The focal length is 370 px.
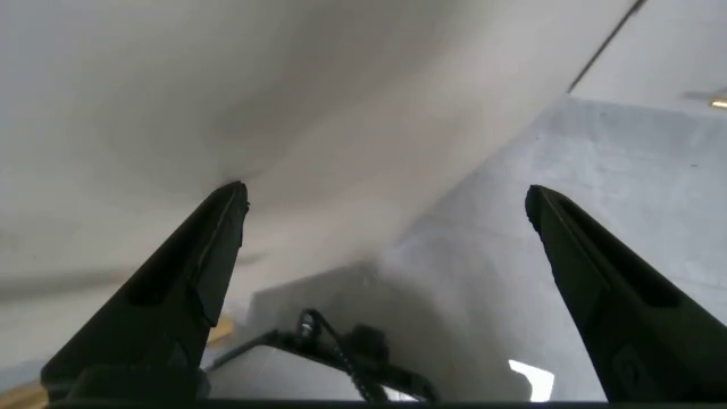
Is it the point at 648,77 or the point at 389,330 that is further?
the point at 389,330

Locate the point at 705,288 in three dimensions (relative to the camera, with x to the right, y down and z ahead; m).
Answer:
(0.528, 0.130, 0.561)

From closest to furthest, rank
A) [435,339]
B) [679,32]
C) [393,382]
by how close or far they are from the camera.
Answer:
1. [679,32]
2. [393,382]
3. [435,339]

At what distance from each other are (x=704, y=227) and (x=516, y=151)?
0.301m

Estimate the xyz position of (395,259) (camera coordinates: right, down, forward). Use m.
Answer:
(0.065, 0.105, 0.693)

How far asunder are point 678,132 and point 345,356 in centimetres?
62.2

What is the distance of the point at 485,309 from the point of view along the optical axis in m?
0.641

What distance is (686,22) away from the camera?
0.323 metres

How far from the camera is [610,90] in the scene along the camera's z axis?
18.92 inches

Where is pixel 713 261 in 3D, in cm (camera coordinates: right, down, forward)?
(53.9, 9.0, 56.1)

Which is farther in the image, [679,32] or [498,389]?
[498,389]

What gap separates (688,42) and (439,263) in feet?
1.467

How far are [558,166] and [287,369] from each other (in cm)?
53.5

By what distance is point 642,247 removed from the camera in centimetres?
58.8

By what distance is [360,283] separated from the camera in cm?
71.0

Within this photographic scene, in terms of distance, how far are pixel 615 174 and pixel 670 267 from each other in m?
0.166

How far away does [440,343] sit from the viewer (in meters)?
0.660

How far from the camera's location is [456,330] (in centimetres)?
65.2

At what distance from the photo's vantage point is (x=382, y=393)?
17.72 inches

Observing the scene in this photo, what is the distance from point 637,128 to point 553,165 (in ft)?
0.459

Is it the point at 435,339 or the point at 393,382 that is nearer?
the point at 393,382

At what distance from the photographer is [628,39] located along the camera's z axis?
0.366 m

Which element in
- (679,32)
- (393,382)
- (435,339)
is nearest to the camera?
(679,32)
